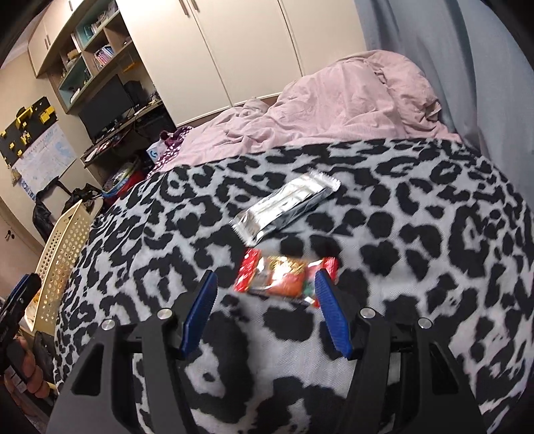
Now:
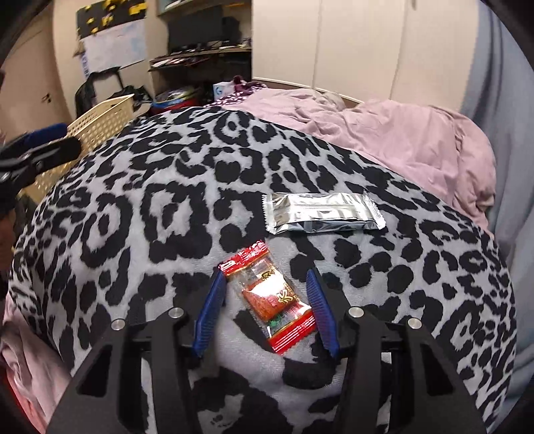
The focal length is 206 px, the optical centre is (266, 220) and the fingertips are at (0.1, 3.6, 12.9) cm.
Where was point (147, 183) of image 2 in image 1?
[131, 271]
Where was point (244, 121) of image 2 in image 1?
[182, 174]
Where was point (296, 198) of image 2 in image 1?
[257, 207]
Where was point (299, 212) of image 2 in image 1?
[265, 216]
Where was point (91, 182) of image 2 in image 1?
[88, 294]
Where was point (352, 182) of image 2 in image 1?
[298, 167]
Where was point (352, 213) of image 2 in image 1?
[307, 192]
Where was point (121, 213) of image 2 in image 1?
[125, 307]
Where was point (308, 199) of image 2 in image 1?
[266, 202]
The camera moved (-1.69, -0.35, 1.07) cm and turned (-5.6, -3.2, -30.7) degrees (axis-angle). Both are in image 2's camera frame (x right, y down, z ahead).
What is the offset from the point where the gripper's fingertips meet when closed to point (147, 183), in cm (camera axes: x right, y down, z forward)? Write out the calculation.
In image 1: (131, 271)
Lens distortion: too large to triangulate
Depth by eye ≈ 18.6 cm
Right of the camera ≈ -12.4 cm
Down from the camera ≈ -3.9 cm
From the fingertips = (right, down, depth) - fingertips = (-12.4, -3.9, 18.6) - (0.1, 3.6, 12.9) = (-12.5, -7.5, 5.7) cm
Between the fingers? no
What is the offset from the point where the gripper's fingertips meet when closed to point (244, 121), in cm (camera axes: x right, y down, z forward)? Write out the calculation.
In image 1: (182, 174)
Lens distortion: too large to triangulate
Depth by eye ≈ 25.4 cm
Right of the camera ≈ -3.0 cm
Down from the camera ≈ -13.4 cm
From the fingertips = (right, down, depth) - fingertips = (-3.0, -13.4, 25.4) - (0.1, 3.6, 12.9) = (-3.1, -17.0, 12.5) cm
Between the fingers? no
